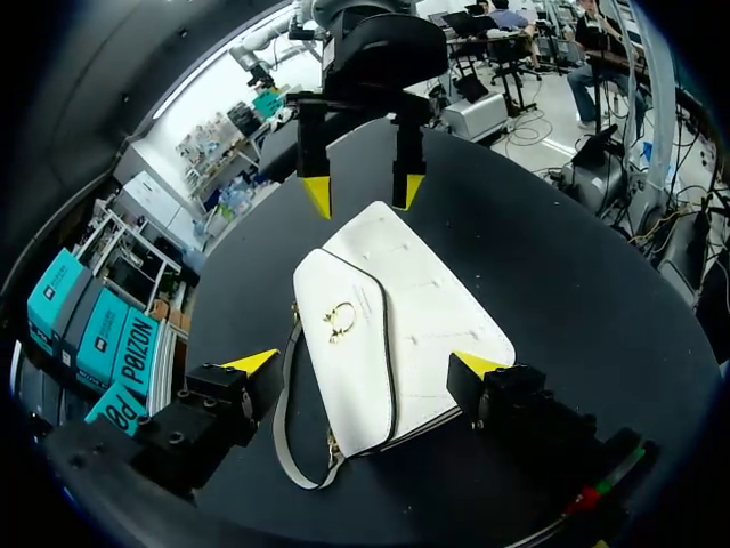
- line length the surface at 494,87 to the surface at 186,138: 533 cm
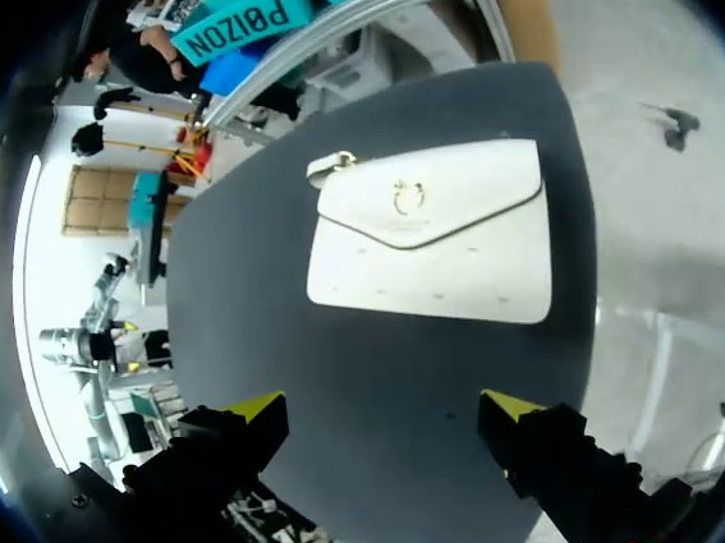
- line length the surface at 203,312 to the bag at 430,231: 60 cm
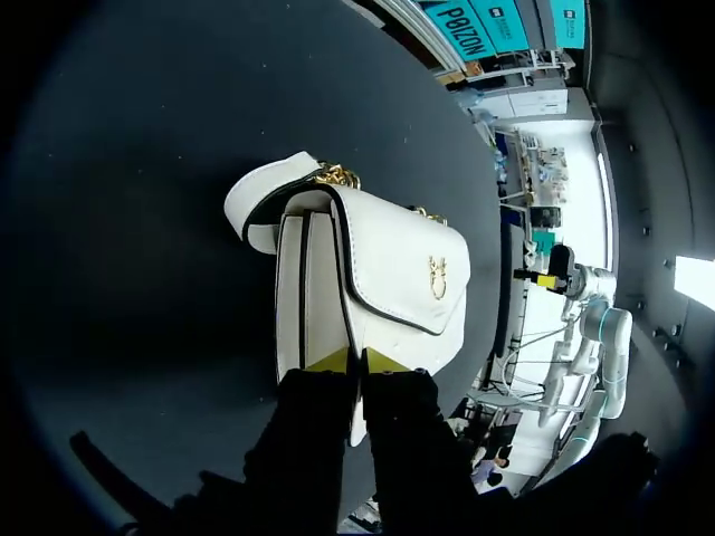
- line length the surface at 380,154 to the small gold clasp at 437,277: 13 cm
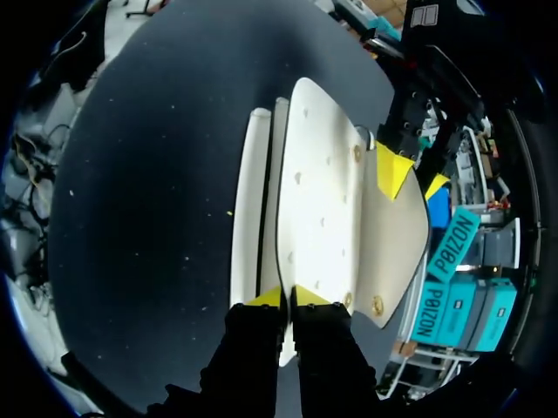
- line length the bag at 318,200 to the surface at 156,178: 12 cm
